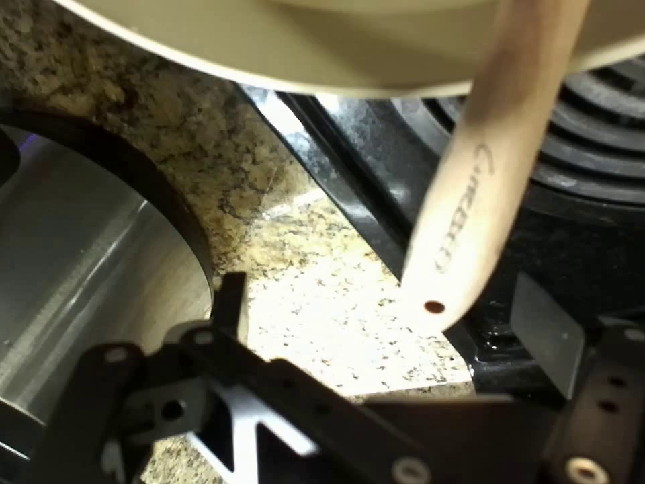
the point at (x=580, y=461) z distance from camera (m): 0.07
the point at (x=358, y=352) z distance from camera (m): 0.44
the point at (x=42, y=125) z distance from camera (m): 0.29
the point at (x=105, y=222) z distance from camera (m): 0.27
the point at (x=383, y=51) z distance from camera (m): 0.14
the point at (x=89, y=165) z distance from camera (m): 0.28
